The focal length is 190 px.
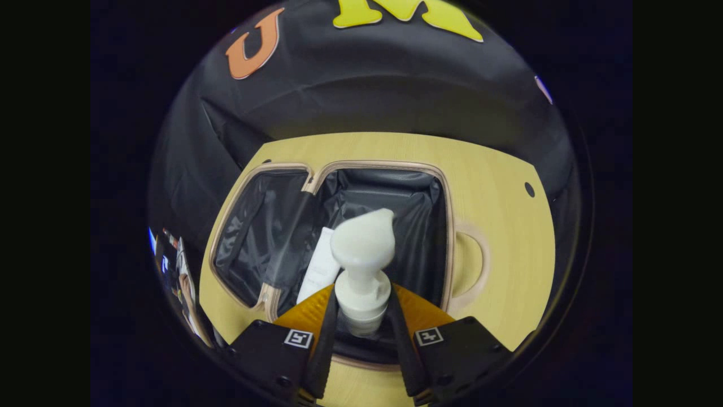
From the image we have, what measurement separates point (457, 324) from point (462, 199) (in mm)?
336

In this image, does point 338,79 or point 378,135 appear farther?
point 378,135

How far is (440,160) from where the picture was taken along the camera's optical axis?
399 mm

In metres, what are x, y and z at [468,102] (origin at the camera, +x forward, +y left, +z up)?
(0.365, -0.322, 0.391)

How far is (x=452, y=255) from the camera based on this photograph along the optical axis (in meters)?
0.210

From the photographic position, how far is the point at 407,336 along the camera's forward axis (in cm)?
6.9

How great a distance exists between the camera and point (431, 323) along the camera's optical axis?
0.252 ft

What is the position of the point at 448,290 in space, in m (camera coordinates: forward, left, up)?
(0.191, -0.108, -0.095)

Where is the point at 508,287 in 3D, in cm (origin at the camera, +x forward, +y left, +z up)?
(23.3, -27.2, -13.8)

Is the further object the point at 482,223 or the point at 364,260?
the point at 482,223

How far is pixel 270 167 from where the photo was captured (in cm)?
37.3

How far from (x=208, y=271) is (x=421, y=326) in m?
0.528

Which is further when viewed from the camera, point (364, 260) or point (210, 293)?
point (210, 293)

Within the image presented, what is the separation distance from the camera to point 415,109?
43.4 cm

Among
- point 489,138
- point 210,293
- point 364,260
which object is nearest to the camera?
point 364,260

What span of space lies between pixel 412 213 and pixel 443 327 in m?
0.265

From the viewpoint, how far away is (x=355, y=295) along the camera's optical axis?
0.104 m

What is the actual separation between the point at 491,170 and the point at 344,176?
355 mm

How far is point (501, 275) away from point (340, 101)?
0.621 metres

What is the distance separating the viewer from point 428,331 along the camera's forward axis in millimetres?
65

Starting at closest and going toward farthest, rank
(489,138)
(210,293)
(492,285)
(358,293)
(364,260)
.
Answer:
(364,260) < (358,293) < (492,285) < (210,293) < (489,138)

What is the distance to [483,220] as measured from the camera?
30.8 centimetres

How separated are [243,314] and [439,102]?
2.568 feet
